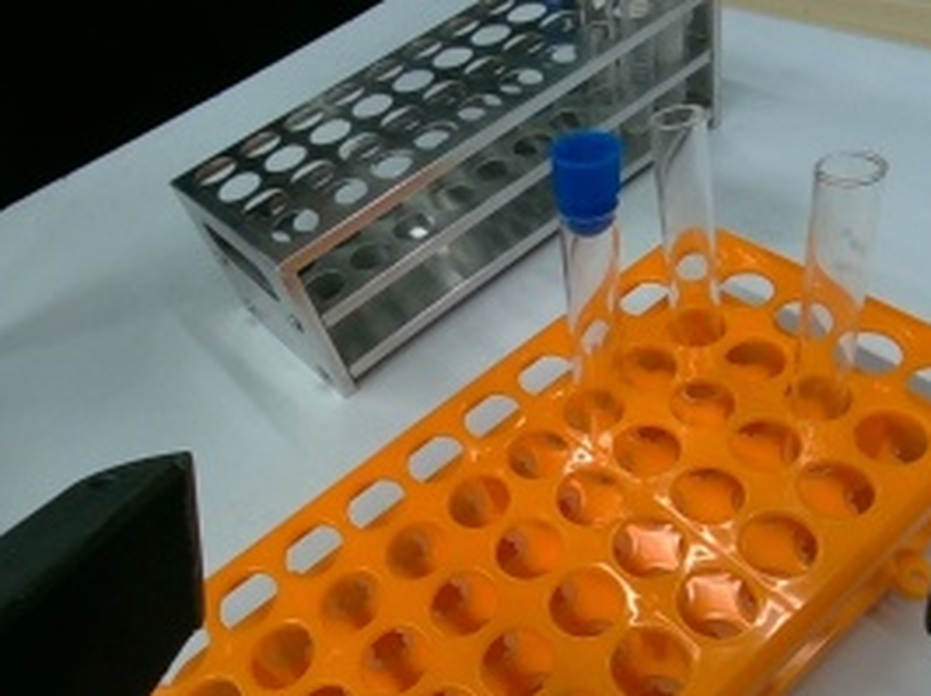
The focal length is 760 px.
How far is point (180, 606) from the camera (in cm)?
8.7
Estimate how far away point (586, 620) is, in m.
0.191
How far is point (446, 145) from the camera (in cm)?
30.1
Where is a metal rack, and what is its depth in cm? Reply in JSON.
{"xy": [376, 201], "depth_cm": 28.7}
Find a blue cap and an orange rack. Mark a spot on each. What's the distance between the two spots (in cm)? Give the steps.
Blue cap: at (586, 148), depth ≈ 17.4 cm
Orange rack: at (519, 624), depth ≈ 19.0 cm
Offset across the image ≈ 11.4 cm
Depth offset = 19.0 − 17.4 = 1.6 cm
Straight-line distance = √(offset across the image² + depth offset²) = √(11.4² + 1.6²) = 11.5 cm
